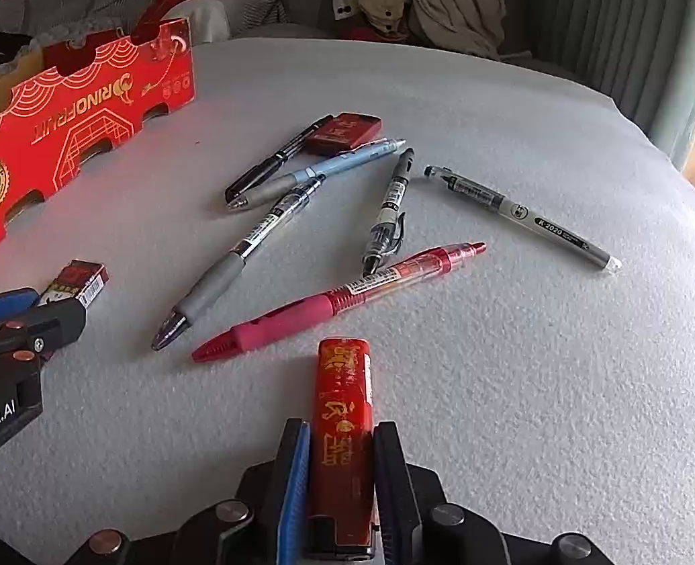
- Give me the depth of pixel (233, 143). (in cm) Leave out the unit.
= 28.8
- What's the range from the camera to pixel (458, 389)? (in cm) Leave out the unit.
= 14.3
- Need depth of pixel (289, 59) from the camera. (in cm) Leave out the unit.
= 50.9
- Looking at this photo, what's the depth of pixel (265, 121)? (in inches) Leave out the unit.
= 12.7
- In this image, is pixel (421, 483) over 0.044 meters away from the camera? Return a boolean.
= true
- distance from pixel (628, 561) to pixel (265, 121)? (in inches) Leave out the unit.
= 14.3
